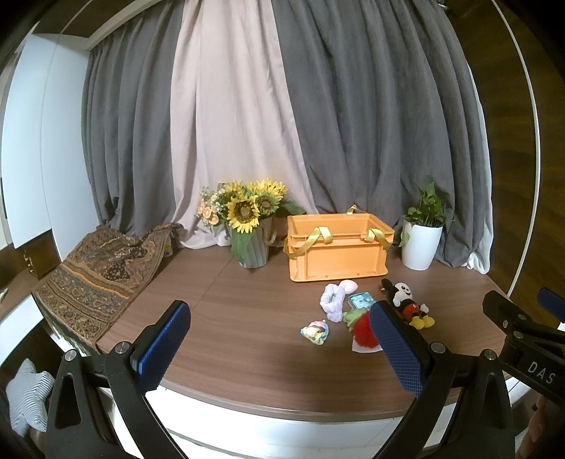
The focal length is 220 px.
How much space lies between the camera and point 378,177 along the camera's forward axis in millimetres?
644

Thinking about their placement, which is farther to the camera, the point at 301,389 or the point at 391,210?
the point at 391,210

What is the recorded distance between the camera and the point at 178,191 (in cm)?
77.1

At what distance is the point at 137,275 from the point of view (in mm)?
613

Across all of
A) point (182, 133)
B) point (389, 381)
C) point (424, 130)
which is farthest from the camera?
point (182, 133)

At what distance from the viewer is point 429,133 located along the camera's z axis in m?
0.514

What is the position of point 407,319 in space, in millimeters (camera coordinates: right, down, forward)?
(277, 173, 394)

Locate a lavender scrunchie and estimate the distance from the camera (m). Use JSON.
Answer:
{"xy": [332, 302], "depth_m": 0.437}

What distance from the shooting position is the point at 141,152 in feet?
2.222

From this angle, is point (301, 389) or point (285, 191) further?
point (285, 191)

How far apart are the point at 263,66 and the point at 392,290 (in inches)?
29.81

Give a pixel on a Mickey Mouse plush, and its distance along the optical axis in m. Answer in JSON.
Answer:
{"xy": [406, 302], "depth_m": 0.419}

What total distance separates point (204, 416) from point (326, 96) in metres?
0.850

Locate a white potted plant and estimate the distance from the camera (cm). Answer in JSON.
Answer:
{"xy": [422, 236], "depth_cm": 55.0}

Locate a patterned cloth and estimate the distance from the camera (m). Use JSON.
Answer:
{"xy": [99, 268], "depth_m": 0.583}

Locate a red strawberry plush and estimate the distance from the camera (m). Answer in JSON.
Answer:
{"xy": [363, 330], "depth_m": 0.355}

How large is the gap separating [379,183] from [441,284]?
379 millimetres

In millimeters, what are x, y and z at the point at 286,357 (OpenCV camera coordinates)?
(11, 219, 363)

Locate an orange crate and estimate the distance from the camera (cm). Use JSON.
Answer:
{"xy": [337, 252], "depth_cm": 56.1}

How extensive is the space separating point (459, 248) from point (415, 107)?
1.637 feet

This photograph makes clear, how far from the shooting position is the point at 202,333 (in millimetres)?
424

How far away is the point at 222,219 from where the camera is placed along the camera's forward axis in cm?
55.8

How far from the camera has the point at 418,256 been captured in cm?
58.4
